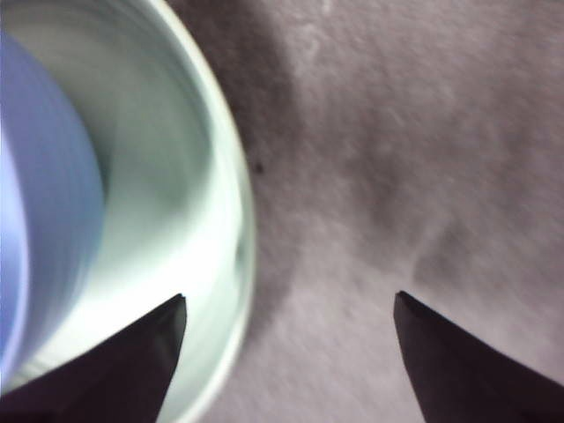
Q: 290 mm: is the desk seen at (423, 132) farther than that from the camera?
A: No
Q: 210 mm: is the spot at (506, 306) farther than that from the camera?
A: No
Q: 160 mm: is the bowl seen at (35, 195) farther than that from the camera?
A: No
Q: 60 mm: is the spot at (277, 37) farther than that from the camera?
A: Yes
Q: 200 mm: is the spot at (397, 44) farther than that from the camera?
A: No
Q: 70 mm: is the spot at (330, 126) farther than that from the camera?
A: Yes
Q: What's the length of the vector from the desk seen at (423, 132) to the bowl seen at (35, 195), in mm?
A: 111
